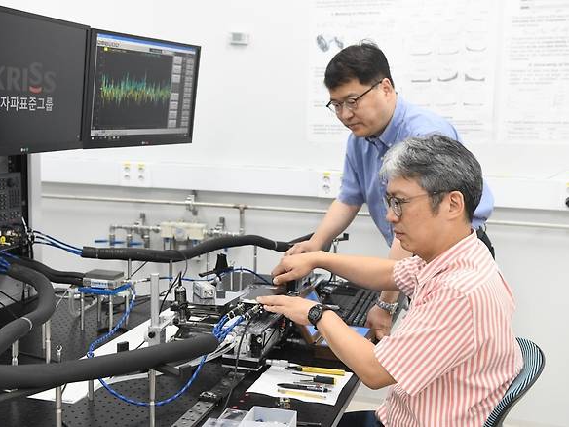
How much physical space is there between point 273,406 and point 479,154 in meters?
2.06

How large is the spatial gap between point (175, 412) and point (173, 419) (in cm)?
4

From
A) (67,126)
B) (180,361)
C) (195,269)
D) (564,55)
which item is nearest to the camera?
(180,361)

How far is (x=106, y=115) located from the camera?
242 centimetres

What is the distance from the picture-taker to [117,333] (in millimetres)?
2123

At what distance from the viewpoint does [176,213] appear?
12.4 feet

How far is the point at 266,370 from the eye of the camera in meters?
1.85

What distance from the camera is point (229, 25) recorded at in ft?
11.7

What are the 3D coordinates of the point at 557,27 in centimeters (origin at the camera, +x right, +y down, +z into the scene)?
(122, -83, 313)

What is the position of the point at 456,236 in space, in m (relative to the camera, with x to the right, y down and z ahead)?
(0.39, 0.05, 1.57)

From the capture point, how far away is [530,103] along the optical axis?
321 centimetres

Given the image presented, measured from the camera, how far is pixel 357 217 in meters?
3.52

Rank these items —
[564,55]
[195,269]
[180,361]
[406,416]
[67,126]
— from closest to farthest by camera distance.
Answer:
1. [180,361]
2. [406,416]
3. [67,126]
4. [564,55]
5. [195,269]

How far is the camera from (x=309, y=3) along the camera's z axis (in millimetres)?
3429

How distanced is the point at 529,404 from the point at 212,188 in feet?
6.23

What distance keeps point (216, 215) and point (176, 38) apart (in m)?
0.95

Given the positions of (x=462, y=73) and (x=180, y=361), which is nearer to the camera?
(x=180, y=361)

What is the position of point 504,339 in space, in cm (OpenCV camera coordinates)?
(47, 27, 149)

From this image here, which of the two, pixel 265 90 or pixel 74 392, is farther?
pixel 265 90

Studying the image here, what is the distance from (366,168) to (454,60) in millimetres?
924

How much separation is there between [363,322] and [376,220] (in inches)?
27.0

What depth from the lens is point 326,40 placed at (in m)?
3.44
